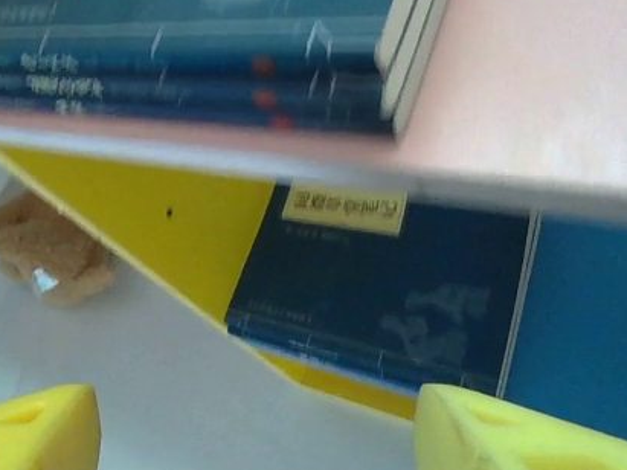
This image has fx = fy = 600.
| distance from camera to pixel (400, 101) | 14.6 centimeters. |
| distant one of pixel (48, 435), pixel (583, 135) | Pixel (583, 135). |
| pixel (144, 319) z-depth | 66.3 centimeters. |
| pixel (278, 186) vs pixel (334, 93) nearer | Pixel (334, 93). |
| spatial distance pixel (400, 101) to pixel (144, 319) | 57.2 centimeters. |
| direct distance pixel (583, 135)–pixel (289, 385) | 47.3 centimeters. |
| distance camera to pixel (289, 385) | 57.1 centimeters. |
